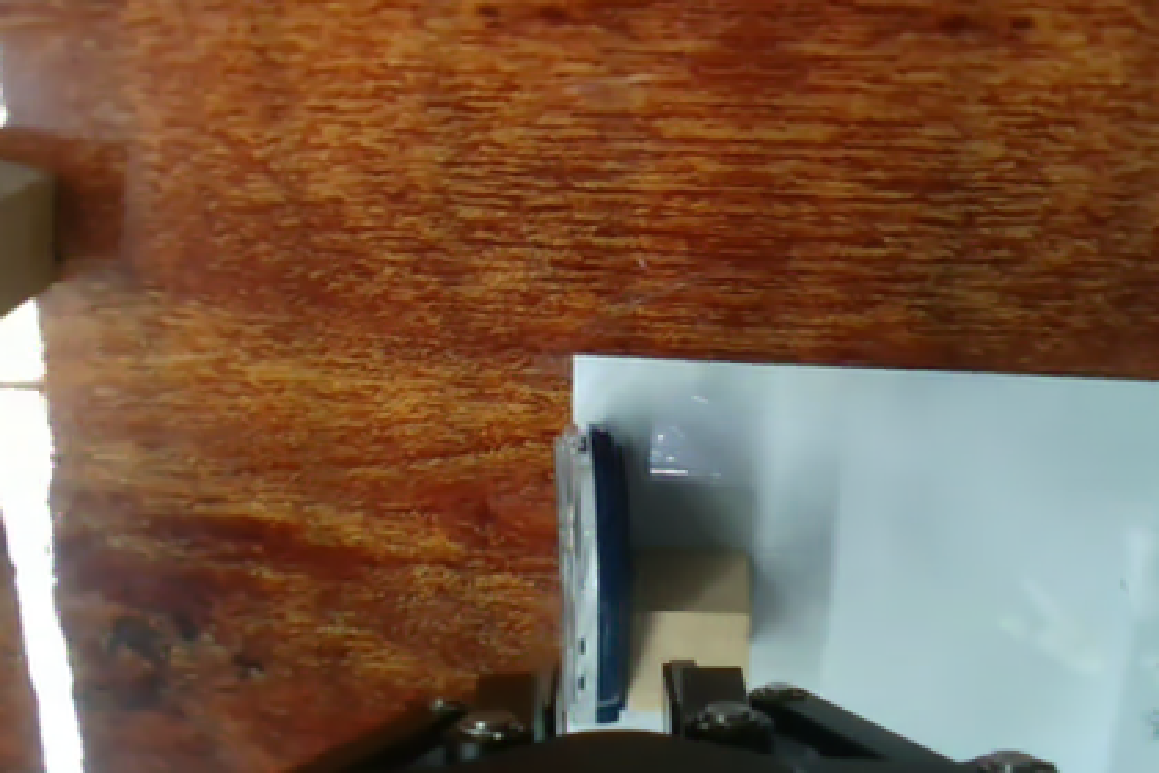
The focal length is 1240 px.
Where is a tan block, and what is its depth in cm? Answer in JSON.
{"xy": [692, 581], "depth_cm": 31.5}
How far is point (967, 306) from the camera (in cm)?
30.1
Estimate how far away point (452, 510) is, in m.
0.33
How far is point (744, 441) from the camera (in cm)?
31.7
